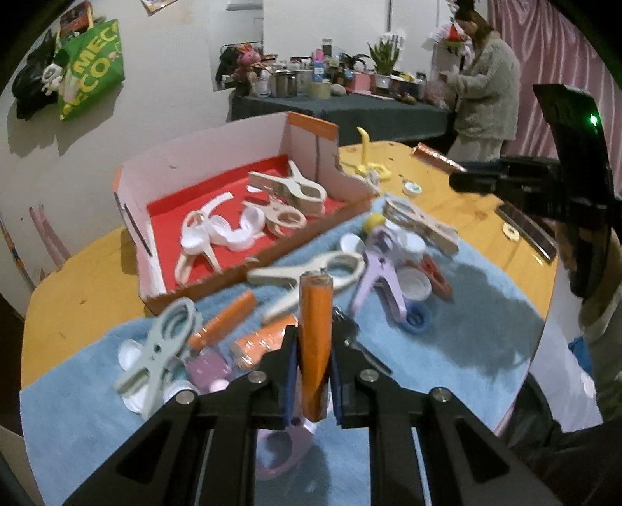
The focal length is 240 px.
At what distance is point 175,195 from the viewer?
0.31 metres

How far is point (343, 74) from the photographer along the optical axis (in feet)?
3.08

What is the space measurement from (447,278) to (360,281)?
4.46 inches

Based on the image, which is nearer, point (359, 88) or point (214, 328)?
point (214, 328)

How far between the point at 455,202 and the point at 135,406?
53.5 cm

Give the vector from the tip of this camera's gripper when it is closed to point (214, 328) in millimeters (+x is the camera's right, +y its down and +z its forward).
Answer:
(-79, 13, 50)

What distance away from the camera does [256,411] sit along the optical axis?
6.6cm

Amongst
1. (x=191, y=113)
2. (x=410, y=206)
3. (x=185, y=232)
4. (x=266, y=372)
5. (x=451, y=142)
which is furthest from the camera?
(x=451, y=142)

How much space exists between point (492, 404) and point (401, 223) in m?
0.23

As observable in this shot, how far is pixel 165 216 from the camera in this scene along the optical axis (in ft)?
1.03

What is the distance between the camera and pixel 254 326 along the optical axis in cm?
20.0

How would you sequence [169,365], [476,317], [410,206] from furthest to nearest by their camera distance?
1. [410,206]
2. [476,317]
3. [169,365]

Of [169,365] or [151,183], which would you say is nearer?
[169,365]

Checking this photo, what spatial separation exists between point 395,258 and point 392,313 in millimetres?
58

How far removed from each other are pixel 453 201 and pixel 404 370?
1.114 feet

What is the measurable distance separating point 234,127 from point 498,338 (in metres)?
0.45

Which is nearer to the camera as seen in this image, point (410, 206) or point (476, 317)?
point (476, 317)

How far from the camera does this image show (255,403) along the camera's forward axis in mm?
70

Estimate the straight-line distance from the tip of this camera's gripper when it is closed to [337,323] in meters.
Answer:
0.06

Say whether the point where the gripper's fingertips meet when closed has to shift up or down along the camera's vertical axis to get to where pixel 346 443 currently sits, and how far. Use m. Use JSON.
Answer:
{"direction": "down", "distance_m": 0.094}

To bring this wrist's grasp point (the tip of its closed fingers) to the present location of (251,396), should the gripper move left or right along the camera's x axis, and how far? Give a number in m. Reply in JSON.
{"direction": "left", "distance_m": 0.020}

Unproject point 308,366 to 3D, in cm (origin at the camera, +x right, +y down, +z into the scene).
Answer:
(-0.1, 4.0, 9.5)

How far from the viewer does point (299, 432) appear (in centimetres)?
13.5

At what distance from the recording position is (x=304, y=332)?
0.315 feet

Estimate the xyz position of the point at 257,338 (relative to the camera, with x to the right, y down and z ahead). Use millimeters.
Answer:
(-45, 56, 188)

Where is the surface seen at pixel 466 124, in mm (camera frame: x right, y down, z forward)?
(875, -823, 951)

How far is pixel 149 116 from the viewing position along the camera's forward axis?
2.444ft
